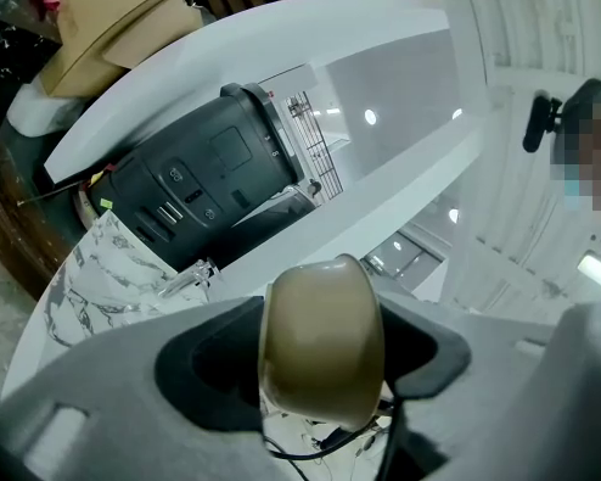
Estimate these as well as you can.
the point at (156, 277) vs the black appliance near (204, 186), which is further away
A) the black appliance near (204, 186) B) the point at (156, 277)
A)
Looking at this photo, what's the depth of the point at (243, 151)?
A) 37.7cm B) 20.4cm C) 69.5cm D) 11.1cm
C)
Distance of the point at (263, 190) from the lens?
A) 37.0cm B) 56.5cm C) 86.3cm
C)
Find the distance between the point at (156, 277) and the black appliance near (204, 186).
A) 89.0cm B) 44.6cm C) 31.6cm D) 63.0cm
B)
Straight-line distance, the point at (312, 85) to the point at (352, 113)?
A) 147.1cm B) 389.4cm C) 239.4cm D) 633.4cm
B)
The point at (312, 85) or the point at (471, 94), which one's closer?
A) the point at (471, 94) B) the point at (312, 85)
A)
